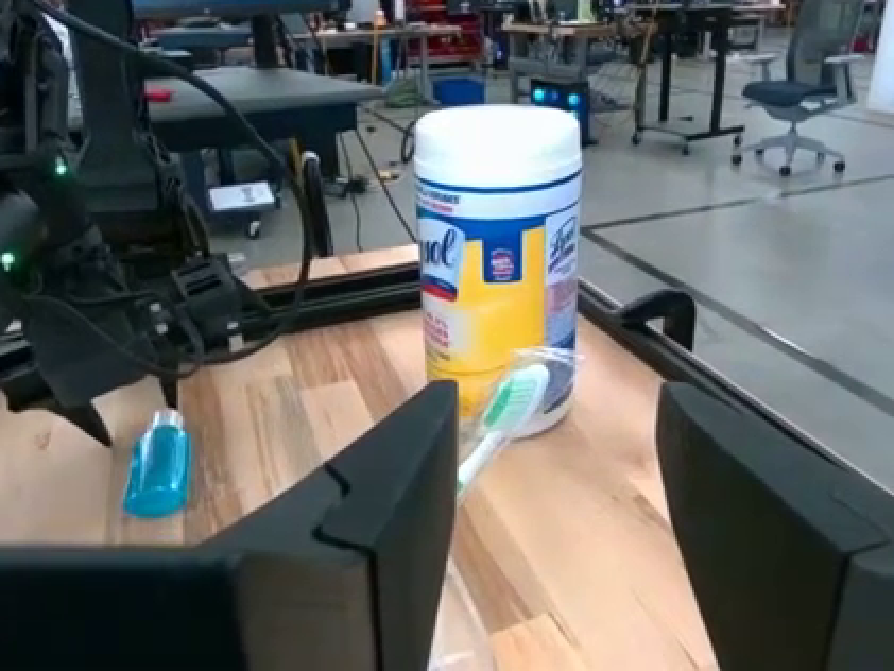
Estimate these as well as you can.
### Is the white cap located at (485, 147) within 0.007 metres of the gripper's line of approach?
nope

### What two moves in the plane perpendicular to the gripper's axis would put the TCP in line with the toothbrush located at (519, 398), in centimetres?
left 0.1 centimetres, down 6.3 centimetres

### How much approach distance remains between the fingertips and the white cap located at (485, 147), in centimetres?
31.2 centimetres

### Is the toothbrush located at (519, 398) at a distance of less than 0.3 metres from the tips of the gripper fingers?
yep

